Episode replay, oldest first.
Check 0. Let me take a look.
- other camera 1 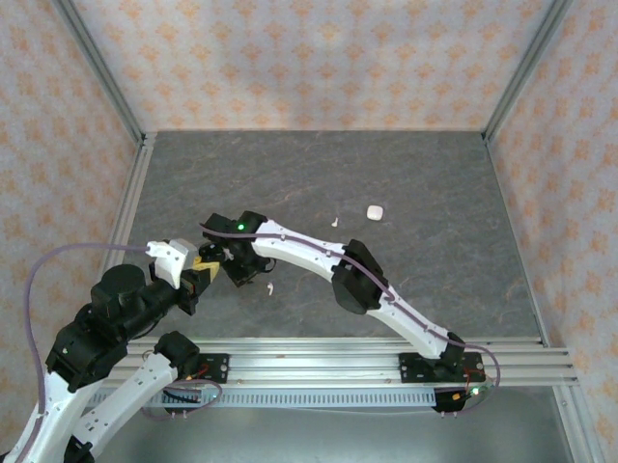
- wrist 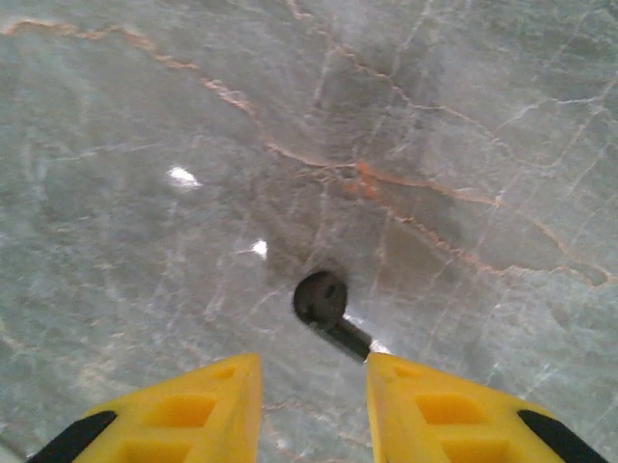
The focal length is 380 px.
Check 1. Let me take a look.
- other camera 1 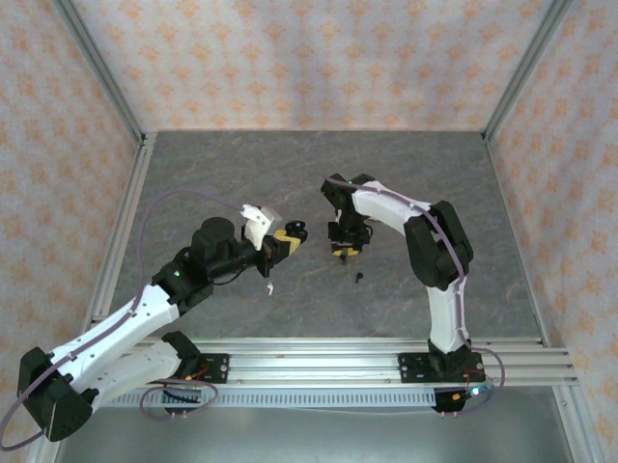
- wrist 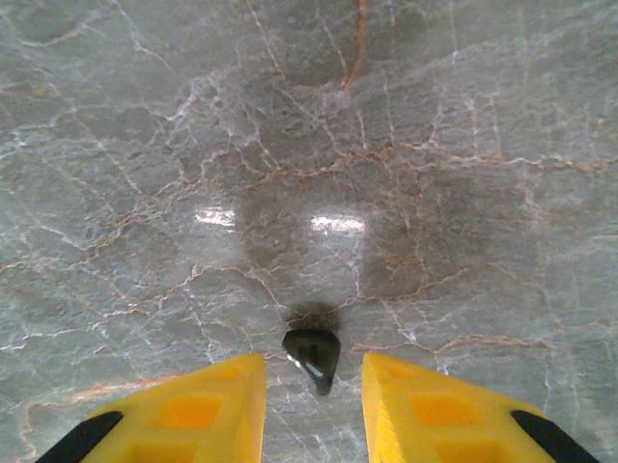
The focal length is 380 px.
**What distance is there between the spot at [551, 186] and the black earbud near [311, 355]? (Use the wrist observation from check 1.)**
73 mm.

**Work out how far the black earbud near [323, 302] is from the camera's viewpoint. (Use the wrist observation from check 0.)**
108 mm.

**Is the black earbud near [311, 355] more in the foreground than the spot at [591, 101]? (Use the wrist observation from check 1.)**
No.

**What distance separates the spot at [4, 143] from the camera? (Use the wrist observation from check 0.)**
115 mm.

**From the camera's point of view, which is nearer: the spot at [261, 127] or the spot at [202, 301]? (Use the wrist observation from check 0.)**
The spot at [261, 127].

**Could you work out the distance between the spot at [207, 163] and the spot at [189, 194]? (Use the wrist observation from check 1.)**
10 mm.

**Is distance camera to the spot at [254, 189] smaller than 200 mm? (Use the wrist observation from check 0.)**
Yes.

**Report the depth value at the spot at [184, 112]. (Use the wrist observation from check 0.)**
103 mm.

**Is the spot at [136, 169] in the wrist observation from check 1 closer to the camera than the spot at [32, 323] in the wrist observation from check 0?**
Yes.

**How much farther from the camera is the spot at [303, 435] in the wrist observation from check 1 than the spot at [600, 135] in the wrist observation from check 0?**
52 mm.

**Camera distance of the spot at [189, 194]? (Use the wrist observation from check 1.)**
89 mm.

